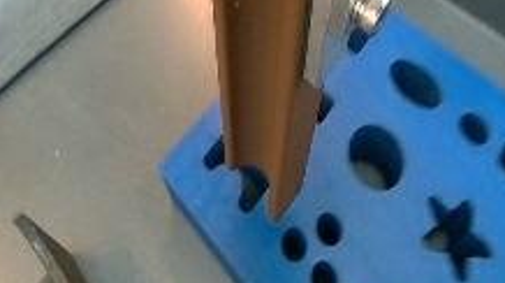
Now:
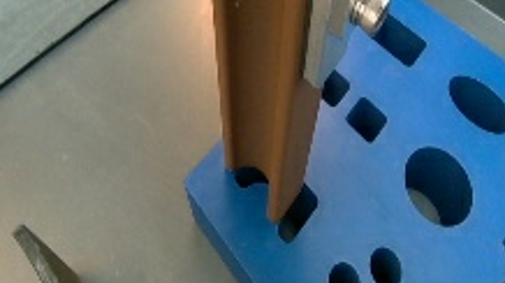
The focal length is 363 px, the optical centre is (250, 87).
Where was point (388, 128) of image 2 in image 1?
[335, 109]
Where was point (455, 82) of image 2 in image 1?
[395, 65]
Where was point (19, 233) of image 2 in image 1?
[18, 220]
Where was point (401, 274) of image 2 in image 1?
[342, 233]
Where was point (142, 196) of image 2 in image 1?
[126, 183]
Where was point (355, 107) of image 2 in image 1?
hidden
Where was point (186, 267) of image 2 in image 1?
[166, 242]
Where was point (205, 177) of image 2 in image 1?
[176, 163]
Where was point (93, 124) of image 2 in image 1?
[81, 122]
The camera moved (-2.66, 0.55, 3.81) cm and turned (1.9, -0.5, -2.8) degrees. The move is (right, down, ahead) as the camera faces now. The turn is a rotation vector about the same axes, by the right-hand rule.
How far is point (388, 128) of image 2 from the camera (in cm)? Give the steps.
In image 1: (335, 109)
Lens distortion: small, but non-square pixels can throw off triangulation
Depth ≈ 25.6 cm
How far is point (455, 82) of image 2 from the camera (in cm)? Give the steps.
In image 1: (395, 65)
Lens distortion: small
Corrected for the turn = (395, 65) rotated by (-1.9, 0.5, 2.8) degrees = (399, 84)
Shift in x = 399 - 455 = -56 px
Pixels from centre = 399 - 250 = 149 px
Depth = (focal length · move right - pixels from centre · move ahead) / shift = (363 · (-2.66) - 149 · 3.81) / (-56) = (-965.58 - 567.69) / (-56) = -1533.27 / (-56) = 27.4 cm
